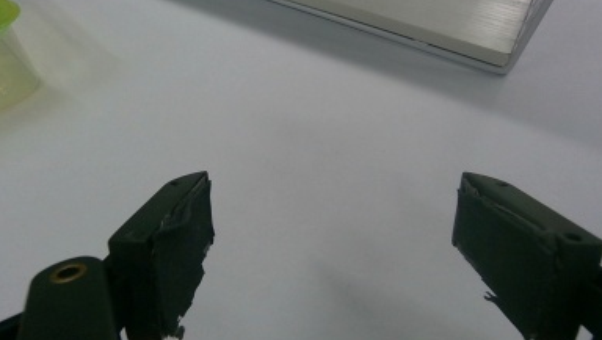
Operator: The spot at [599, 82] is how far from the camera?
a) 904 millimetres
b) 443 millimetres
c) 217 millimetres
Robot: c
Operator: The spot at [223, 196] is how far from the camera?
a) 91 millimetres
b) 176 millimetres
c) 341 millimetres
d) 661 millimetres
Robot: b
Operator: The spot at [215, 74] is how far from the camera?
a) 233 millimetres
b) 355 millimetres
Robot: a
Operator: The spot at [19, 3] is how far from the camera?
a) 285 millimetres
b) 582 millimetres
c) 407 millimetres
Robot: a
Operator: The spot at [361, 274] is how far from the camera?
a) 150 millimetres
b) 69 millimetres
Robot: a
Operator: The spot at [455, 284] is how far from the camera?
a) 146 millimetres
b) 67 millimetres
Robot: a
